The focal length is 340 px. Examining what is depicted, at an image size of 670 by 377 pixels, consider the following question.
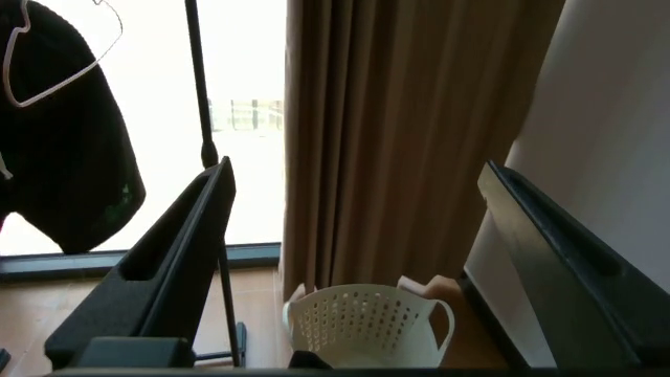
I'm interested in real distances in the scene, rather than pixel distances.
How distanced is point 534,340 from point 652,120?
709 mm

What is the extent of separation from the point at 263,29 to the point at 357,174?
1.746 feet

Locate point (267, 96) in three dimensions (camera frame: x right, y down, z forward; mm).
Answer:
(-226, -312, 1157)

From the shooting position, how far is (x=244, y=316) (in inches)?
48.43

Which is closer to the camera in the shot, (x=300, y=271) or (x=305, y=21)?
(x=305, y=21)

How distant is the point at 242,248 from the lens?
1.44 metres

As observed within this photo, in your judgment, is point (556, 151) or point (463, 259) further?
point (463, 259)

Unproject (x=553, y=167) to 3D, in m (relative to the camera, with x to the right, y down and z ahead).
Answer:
(0.666, -0.065, 1.021)

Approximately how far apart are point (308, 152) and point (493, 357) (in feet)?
3.17

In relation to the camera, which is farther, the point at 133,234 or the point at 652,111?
the point at 133,234

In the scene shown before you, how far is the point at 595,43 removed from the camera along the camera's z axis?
90.4 cm

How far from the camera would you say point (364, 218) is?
1.17 meters

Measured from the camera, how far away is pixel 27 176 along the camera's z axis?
64.2 centimetres

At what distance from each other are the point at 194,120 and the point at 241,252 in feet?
1.86

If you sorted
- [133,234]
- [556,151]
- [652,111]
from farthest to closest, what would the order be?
[133,234] > [556,151] > [652,111]

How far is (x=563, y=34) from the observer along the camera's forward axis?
1.00m

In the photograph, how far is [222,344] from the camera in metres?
1.14

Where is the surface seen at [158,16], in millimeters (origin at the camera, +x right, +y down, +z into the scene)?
(-513, -504, 983)

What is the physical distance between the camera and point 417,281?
144.0 cm

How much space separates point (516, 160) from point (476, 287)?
53.8 centimetres

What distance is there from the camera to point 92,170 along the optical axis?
711 millimetres

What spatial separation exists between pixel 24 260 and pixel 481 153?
5.964 feet

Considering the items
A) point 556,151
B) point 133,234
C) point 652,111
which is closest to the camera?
point 652,111
